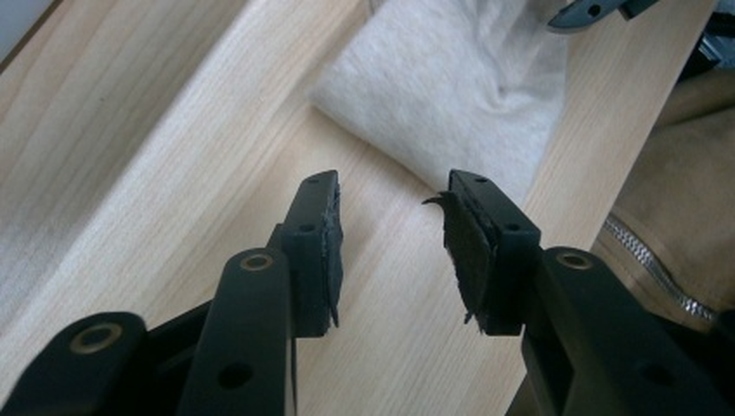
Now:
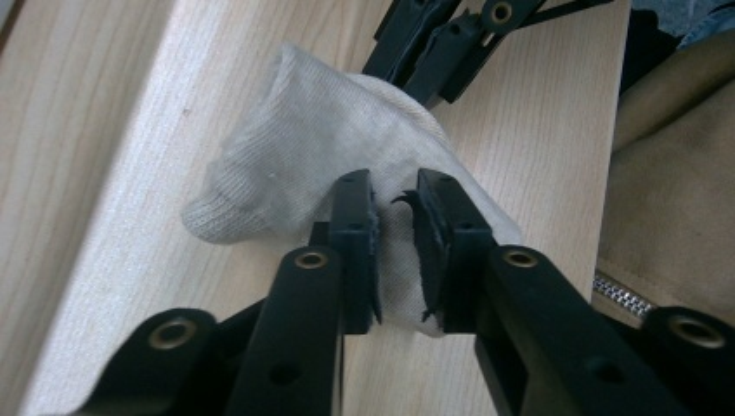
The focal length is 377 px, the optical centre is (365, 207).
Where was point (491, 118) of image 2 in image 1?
[583, 41]
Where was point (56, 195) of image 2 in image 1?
out of view
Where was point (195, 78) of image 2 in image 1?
out of view
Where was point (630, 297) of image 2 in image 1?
[630, 232]
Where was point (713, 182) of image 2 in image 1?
[720, 165]
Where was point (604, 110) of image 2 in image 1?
[667, 70]
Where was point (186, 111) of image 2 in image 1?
out of view
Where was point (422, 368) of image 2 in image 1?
hidden
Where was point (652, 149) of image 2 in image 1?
[678, 133]
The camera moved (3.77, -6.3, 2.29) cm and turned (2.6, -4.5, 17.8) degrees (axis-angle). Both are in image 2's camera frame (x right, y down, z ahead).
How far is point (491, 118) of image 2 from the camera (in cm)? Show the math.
Same point in image 1: (583, 41)
Lens distortion: small
Without the rotation = (583, 41) rotated by (-2.6, 4.5, -17.8) degrees = (557, -10)
Disparity in y = -10 - 118 = -128 px
Pixels from centre = -10 - 207 = -217 px
Depth = (focal length × move down - pixels from centre × move ahead) / disparity = (377 × (-6.3) - (-217) × 2.29) / (-128) = (-2375.1 - (-496.93)) / (-128) = -1878.17 / (-128) = 14.7 cm
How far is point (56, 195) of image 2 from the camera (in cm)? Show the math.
Same point in image 1: out of view, so can't triangulate
Depth by eye ≈ 11.9 cm
